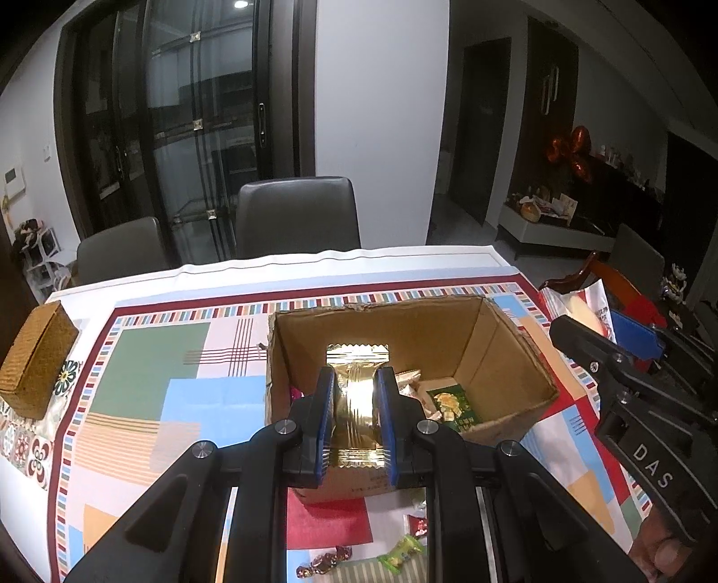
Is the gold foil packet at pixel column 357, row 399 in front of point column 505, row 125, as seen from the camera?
yes

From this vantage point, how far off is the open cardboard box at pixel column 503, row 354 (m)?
0.262 meters

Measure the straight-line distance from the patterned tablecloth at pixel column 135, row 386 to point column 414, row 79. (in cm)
140.9 centimeters

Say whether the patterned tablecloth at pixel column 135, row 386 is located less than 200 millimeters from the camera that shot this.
no

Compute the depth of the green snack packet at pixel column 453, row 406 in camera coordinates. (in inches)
12.3 inches

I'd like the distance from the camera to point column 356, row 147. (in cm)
110.4 centimeters

